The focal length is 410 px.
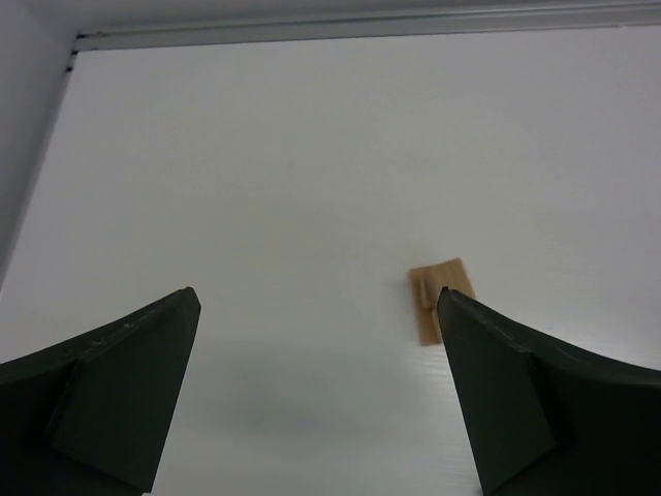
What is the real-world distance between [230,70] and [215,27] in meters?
0.089

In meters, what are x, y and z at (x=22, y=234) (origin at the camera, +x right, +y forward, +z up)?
(-0.390, 0.500, 0.018)

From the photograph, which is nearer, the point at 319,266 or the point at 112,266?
the point at 319,266

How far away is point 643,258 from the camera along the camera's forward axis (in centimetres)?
38.0

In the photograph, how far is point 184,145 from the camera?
0.502 metres

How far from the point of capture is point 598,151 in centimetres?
41.8

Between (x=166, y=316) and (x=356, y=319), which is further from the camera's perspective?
(x=356, y=319)

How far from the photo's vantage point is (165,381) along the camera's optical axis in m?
0.123

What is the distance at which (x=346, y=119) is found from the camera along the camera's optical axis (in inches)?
18.75

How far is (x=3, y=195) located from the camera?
55.3cm

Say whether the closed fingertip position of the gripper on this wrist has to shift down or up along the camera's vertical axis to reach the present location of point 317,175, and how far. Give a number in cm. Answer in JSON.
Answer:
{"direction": "up", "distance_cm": 10.2}

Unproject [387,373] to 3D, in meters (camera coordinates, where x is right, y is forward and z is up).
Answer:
(0.051, 0.385, -0.119)

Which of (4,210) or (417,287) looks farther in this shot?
(4,210)

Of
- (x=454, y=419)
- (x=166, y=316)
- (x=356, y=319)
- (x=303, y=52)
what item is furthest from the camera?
(x=303, y=52)

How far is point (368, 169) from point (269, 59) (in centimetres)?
21.2

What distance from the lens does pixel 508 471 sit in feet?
0.303

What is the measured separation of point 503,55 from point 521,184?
16.7cm

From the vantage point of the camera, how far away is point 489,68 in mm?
467

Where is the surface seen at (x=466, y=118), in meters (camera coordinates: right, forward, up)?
(0.148, 0.452, 0.146)

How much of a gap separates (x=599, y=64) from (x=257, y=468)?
1.829 feet

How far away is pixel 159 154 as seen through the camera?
0.503m

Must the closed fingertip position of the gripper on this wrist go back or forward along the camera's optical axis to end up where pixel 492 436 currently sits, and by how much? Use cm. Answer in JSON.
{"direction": "back", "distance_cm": 4.8}

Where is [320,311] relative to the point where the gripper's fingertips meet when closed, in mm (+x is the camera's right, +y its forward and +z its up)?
(-7, 264, -46)

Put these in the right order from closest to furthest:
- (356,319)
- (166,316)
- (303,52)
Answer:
(166,316) < (356,319) < (303,52)

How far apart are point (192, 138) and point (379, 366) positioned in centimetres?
35.2

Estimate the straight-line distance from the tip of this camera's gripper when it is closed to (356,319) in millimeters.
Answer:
262

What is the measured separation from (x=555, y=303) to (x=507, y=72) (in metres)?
0.267
